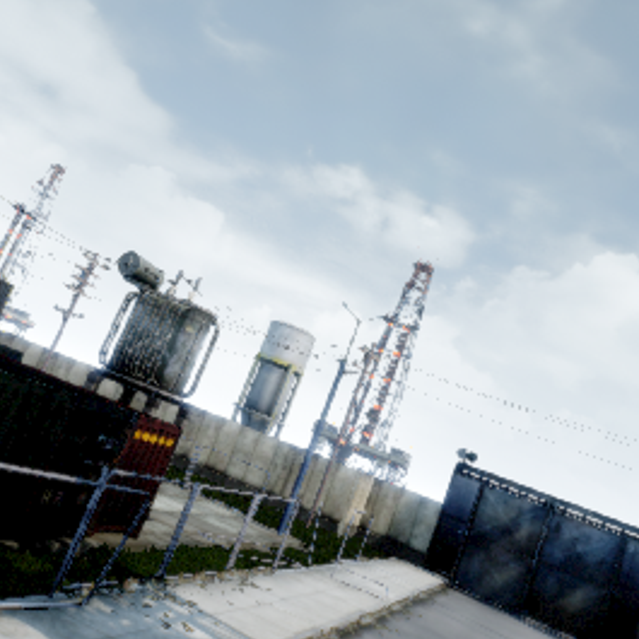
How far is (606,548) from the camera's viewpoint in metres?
41.2

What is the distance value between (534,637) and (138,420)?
920 inches

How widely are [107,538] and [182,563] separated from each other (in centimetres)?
193

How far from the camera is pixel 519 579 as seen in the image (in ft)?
138

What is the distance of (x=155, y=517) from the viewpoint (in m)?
25.2

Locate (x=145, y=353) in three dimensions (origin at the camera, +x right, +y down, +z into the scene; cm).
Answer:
(-532, 96, 2401)

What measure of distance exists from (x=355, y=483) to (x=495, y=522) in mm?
8086

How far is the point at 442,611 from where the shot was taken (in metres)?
31.2

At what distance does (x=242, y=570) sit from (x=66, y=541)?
5.31 m

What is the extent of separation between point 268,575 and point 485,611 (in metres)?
18.3

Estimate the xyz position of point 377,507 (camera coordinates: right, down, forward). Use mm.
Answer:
(3361, 10581, 44886)

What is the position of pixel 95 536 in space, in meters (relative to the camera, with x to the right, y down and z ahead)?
(-5.33, 5.10, 18.95)

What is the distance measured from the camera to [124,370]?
2359 cm

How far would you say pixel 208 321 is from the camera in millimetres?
24279

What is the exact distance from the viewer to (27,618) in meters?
11.7

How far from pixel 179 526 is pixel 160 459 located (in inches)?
159

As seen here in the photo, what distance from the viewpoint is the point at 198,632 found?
47.1 feet

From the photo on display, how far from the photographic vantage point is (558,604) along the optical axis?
41158 mm
